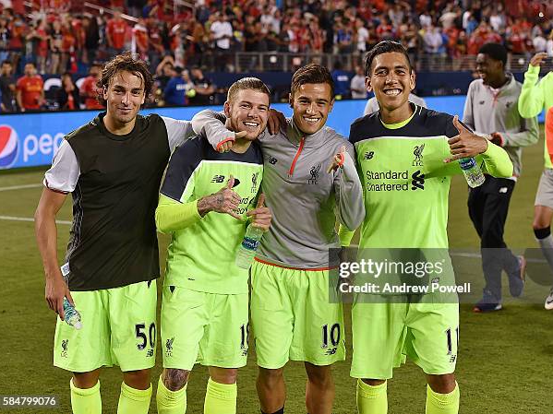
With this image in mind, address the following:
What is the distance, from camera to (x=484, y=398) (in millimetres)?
6080

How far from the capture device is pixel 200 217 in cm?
460

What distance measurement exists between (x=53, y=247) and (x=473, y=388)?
122 inches

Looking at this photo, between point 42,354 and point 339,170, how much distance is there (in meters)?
3.34

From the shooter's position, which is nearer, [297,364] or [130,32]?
[297,364]

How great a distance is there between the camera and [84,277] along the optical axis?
189 inches

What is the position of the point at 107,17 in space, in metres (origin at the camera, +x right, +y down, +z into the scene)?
(-4.30, -4.84, 23.76)

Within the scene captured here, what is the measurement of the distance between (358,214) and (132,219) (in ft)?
3.85

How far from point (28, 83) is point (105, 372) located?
11.9 metres

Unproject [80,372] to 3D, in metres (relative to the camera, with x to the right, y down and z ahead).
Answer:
(-1.00, 0.84, 4.77)

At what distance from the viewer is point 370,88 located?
5030mm

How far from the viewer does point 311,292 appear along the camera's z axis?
490 centimetres

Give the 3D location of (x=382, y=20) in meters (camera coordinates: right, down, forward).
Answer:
(3.43, -6.03, 30.15)

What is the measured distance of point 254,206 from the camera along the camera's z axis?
5000 millimetres

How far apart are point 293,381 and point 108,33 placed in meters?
17.1

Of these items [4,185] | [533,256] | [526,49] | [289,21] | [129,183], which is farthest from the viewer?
[526,49]

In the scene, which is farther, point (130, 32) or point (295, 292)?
point (130, 32)

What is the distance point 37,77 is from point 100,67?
1422 mm

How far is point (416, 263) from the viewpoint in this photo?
4.86 m

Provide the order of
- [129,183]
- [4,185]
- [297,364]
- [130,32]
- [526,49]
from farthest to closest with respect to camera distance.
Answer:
[526,49] → [130,32] → [4,185] → [297,364] → [129,183]

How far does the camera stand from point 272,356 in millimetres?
4871

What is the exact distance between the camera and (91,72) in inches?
725

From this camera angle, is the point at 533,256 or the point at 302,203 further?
the point at 533,256
